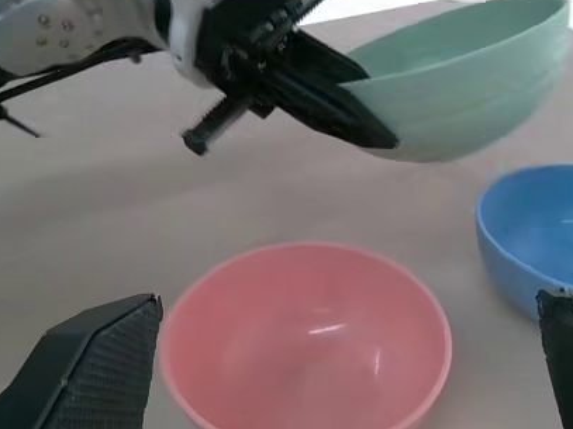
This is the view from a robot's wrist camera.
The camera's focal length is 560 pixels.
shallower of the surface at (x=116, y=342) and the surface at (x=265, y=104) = The surface at (x=116, y=342)
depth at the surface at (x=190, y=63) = 28.3 centimetres
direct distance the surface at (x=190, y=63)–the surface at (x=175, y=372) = 15.0 centimetres
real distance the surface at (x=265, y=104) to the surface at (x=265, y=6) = 5.0 centimetres
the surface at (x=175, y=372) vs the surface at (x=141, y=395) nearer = The surface at (x=141, y=395)
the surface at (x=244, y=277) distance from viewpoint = 29.0 centimetres
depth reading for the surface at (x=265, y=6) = 26.2 centimetres
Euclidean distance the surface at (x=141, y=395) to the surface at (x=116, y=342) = 1.6 centimetres
